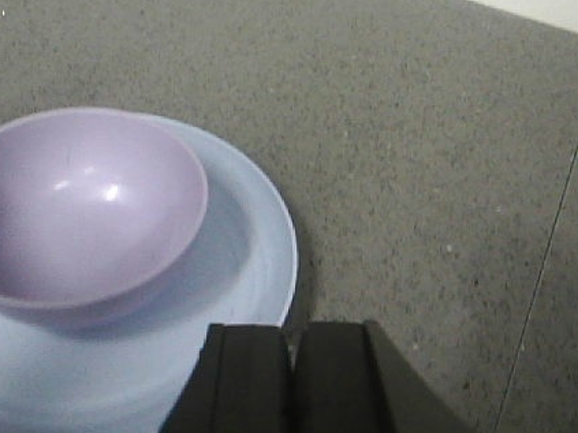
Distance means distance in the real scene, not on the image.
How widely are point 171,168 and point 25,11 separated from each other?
0.861ft

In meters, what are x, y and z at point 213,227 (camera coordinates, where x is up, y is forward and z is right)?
(-0.006, 0.397, -0.044)

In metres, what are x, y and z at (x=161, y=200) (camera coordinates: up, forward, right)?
(0.010, 0.392, -0.073)

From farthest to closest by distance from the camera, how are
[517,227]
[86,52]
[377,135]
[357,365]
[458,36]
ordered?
1. [458,36]
2. [86,52]
3. [377,135]
4. [517,227]
5. [357,365]

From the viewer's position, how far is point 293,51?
54.0cm

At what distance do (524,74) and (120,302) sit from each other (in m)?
0.39

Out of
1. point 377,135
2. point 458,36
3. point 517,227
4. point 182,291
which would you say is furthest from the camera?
point 458,36

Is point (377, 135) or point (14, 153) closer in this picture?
point (14, 153)

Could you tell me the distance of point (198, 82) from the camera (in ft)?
1.65

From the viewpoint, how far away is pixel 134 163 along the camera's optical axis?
391 mm

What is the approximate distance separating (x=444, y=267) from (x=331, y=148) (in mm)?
117

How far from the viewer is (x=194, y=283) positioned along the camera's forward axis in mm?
374

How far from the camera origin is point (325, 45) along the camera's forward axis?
54.9cm

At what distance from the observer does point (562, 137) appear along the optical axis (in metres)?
0.50

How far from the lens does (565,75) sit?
1.799ft

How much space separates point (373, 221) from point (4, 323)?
0.712ft

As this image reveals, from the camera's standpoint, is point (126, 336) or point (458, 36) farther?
point (458, 36)

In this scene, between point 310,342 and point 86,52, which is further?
point 86,52

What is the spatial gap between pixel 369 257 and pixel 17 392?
20.2 cm

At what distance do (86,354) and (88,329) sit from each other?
14 mm

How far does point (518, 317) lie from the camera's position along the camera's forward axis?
386 mm

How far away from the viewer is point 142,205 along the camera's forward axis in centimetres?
40.0

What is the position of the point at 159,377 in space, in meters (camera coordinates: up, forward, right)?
(-0.079, 0.334, -0.063)
